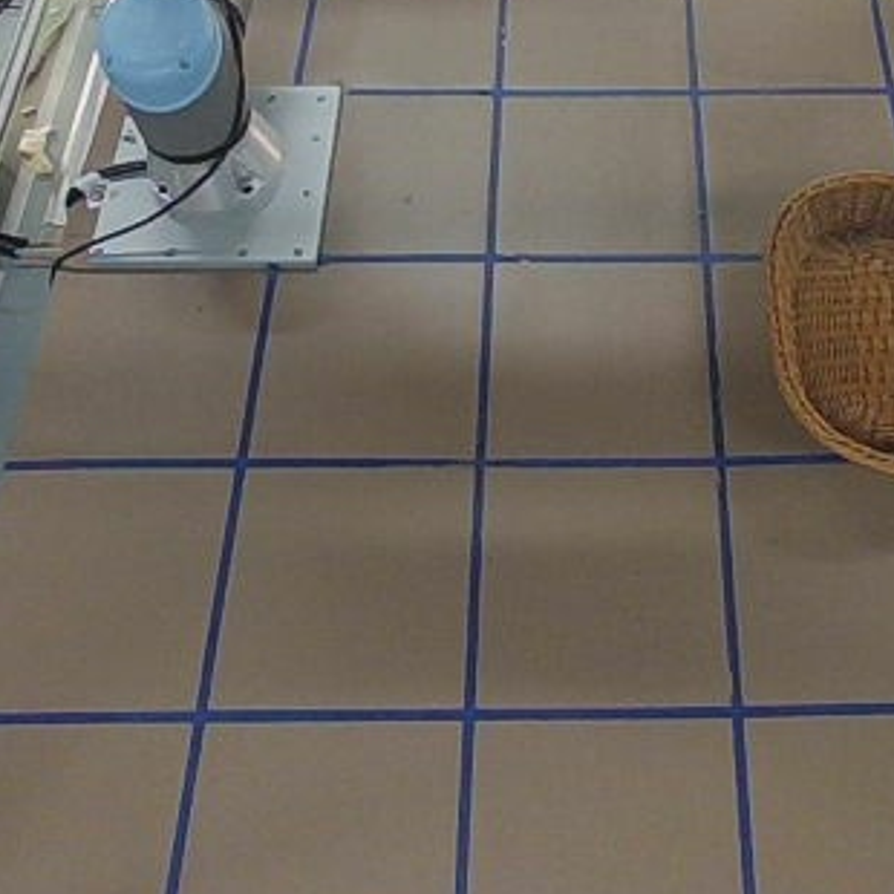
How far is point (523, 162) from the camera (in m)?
1.252
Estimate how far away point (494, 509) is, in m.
1.040
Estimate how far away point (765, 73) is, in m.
1.312
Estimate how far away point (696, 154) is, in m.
1.257
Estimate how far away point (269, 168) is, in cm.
119.7
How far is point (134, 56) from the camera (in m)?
1.021
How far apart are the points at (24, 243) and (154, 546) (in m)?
1.419
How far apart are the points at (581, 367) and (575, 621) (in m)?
0.264
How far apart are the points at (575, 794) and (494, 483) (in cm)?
29.5
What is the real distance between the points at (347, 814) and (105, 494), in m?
0.398
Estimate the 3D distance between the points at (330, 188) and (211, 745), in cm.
60.1
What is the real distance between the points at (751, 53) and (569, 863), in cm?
93.4
